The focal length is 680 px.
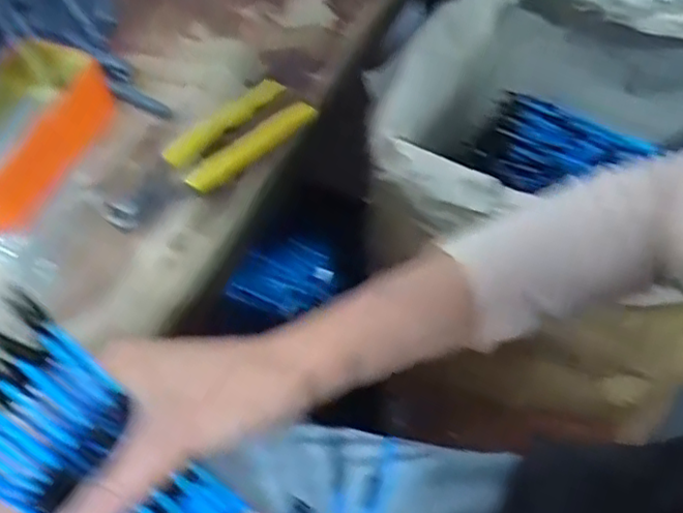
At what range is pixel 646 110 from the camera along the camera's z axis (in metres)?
0.792

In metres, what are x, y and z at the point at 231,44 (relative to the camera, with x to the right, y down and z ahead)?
(-0.091, -0.174, 0.561)

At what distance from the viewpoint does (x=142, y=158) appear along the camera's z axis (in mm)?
503

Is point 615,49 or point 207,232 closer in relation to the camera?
point 207,232

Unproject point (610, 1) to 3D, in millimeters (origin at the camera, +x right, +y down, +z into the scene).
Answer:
(250, -237, 633)

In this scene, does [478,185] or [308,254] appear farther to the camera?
[308,254]

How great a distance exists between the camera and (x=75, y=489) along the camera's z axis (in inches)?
11.14

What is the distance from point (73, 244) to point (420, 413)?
426mm

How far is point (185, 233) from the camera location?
46.4cm

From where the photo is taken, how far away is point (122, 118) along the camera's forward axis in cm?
52.7

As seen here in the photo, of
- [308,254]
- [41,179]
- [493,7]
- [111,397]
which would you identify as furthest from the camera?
[308,254]

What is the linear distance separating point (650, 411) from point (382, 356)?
0.393 metres

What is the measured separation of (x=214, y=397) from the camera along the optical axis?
0.305m

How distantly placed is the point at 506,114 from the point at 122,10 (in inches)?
16.48

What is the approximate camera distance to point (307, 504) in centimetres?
41.7

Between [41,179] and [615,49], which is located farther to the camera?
[615,49]

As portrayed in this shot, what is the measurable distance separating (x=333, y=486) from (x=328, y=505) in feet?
0.043

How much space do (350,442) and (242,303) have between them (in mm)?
741

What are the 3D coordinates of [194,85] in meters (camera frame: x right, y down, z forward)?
(-0.116, -0.135, 0.536)

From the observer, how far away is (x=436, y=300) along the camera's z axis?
1.120 feet

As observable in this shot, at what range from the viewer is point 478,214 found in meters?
0.510

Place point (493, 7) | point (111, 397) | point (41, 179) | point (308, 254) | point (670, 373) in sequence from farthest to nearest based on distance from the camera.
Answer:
point (308, 254) → point (493, 7) → point (670, 373) → point (41, 179) → point (111, 397)

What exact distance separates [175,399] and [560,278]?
0.210 metres
